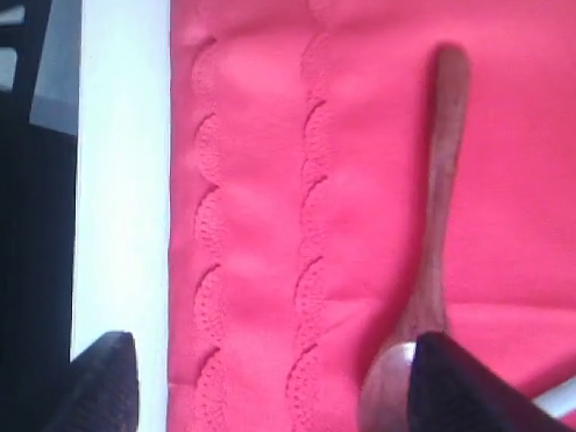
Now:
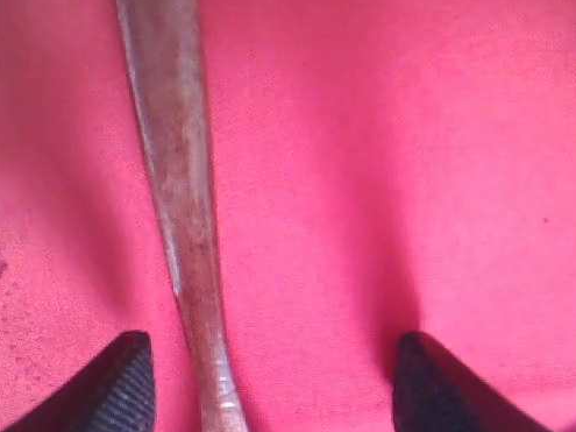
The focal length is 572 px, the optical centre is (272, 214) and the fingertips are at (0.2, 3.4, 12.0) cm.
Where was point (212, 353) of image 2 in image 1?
[438, 235]
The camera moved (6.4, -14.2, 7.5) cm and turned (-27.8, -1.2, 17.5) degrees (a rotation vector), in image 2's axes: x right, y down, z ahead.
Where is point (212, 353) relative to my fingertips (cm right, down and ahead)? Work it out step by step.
In image 1: (438, 235)
Lens distortion: small
With the camera's turn undone = (438, 235) rotated by (27.8, 1.2, -17.5) degrees = (426, -122)
Parallax in y = -122 - 353 = -475 px
Pixels from centre = -122 - 214 = -336 px
Depth = (focal length × move down - pixels from centre × move ahead) / parallax = (572 × (-14.2) - (-336) × 7.5) / (-475) = (-8122.4 - (-2520)) / (-475) = -5602.4 / (-475) = 11.8 cm
Right of the camera = (x - centre x) × depth / focal length = (212 - 272) × 11.8 / 572 = -1.2 cm
Down from the camera = (y - centre y) × depth / focal length = (353 - 214) × 11.8 / 572 = 2.9 cm
Offset = (right, down, depth) - fingertips = (-1.2, 2.9, 11.8) - (0.2, 3.4, 12.0) = (-1.4, -0.5, -0.2) cm
Between the fingers? yes
